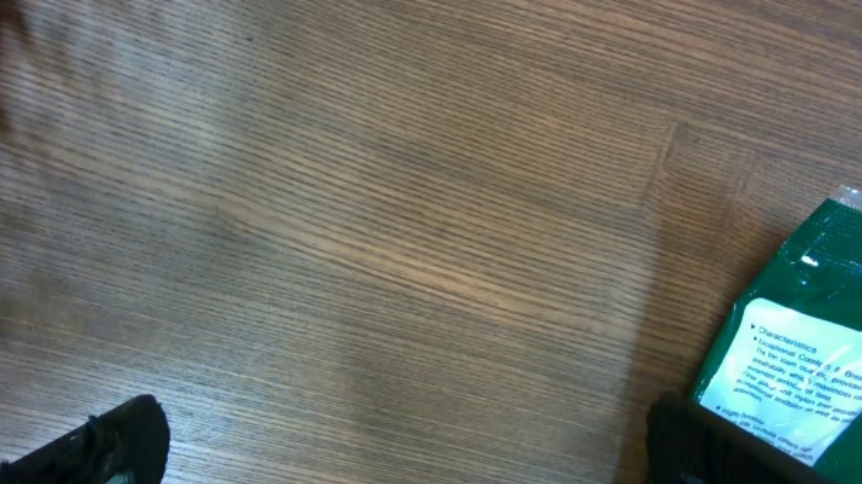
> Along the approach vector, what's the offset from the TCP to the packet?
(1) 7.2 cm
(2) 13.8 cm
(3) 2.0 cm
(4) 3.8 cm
1
